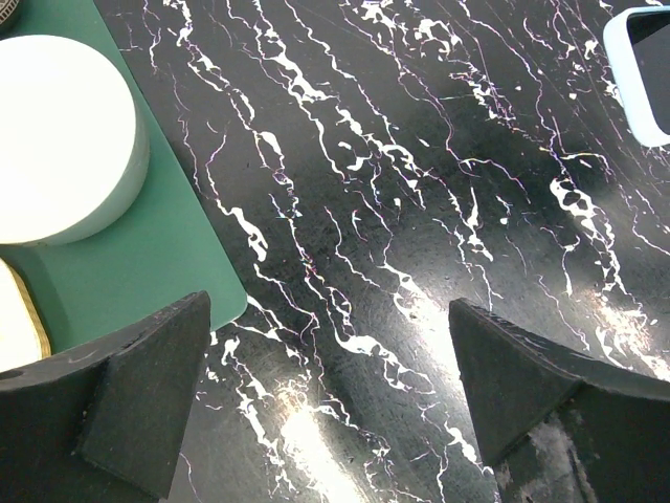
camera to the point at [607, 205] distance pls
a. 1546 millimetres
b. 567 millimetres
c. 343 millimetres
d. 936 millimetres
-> c
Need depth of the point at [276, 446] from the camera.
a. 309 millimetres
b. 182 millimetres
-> a
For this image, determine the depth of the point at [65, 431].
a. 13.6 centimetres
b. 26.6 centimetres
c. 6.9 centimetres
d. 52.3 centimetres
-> c
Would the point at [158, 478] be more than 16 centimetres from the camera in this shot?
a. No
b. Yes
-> a
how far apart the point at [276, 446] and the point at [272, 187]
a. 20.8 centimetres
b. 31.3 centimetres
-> a
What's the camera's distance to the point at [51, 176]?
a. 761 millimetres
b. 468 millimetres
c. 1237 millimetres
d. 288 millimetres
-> d
